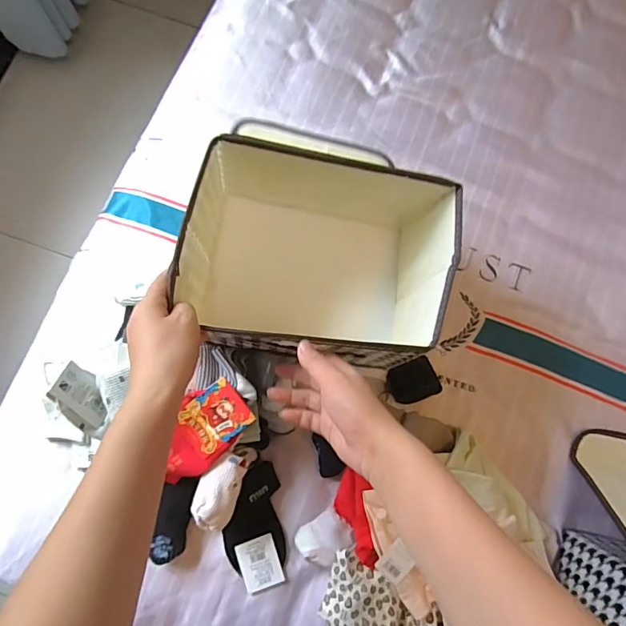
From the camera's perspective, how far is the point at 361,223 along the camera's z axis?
57.9 centimetres

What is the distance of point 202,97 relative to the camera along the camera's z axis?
773mm

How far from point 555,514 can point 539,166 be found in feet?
1.78

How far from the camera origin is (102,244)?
70.7 cm

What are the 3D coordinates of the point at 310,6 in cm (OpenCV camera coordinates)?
(-0.4, -55.1, 81.6)

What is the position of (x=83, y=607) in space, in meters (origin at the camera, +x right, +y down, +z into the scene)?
(-0.136, 0.174, 0.268)

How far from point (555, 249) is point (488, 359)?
0.21 metres

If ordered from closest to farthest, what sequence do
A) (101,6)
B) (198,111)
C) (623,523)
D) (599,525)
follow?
(623,523) < (599,525) < (198,111) < (101,6)

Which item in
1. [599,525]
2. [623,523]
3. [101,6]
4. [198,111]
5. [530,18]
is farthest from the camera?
[101,6]

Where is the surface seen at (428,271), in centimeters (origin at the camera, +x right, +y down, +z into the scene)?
(13.0, -4.7, 51.1)

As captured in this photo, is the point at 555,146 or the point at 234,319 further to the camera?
the point at 555,146

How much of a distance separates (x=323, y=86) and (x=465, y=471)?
0.65 meters

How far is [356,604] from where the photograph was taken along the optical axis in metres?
0.56

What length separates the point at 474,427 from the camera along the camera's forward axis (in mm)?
660

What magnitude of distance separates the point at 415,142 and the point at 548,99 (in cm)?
25.9

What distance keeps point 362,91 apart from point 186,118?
30.4cm

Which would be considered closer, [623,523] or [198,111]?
[623,523]

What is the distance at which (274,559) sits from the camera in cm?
60.0

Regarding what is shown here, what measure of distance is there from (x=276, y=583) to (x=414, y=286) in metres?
0.42

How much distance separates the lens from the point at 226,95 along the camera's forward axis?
767 mm

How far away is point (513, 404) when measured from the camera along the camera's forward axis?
0.66 meters

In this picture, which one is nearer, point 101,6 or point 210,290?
point 210,290

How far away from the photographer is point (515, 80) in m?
0.80
